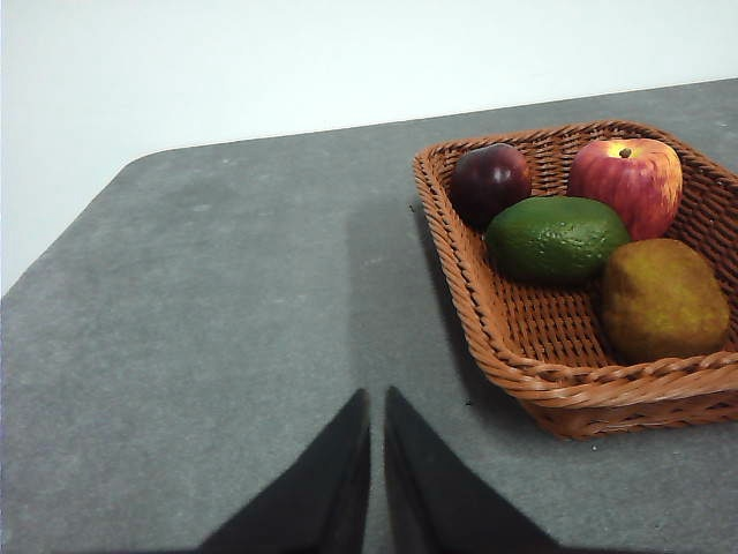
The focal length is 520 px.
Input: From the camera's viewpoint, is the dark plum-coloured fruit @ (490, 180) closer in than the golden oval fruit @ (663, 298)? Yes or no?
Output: No
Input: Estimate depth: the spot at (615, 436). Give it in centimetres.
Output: 25.0 cm
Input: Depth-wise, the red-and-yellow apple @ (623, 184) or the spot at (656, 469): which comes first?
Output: The spot at (656, 469)
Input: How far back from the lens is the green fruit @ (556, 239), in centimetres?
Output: 31.0 cm
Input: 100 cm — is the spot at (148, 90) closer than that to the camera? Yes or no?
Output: Yes
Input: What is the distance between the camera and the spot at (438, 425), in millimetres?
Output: 267 mm
